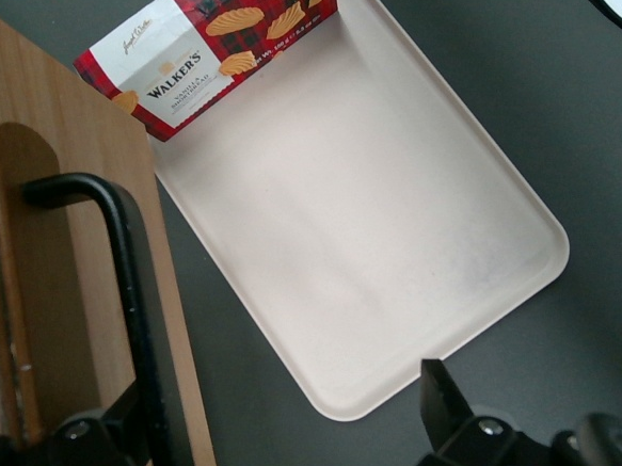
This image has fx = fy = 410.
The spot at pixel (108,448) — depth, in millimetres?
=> 88 millimetres
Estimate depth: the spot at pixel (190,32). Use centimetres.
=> 30.4 centimetres
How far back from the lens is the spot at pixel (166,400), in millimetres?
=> 116 millimetres
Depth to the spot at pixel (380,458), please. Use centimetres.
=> 36.5 centimetres
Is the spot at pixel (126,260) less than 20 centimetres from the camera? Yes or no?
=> yes
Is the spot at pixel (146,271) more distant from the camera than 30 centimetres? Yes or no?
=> no
